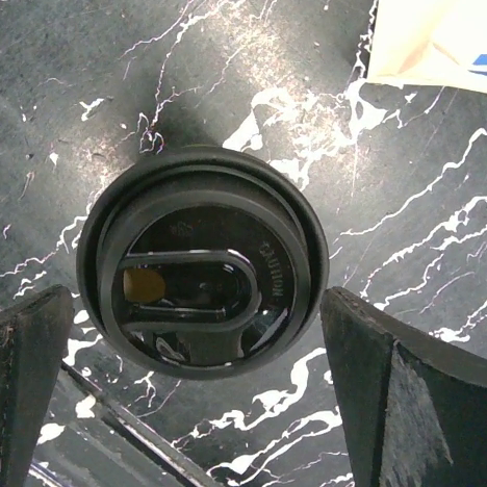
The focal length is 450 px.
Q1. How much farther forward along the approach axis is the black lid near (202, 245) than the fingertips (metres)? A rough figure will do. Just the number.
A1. 0.01

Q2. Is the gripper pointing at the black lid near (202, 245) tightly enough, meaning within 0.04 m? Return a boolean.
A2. true

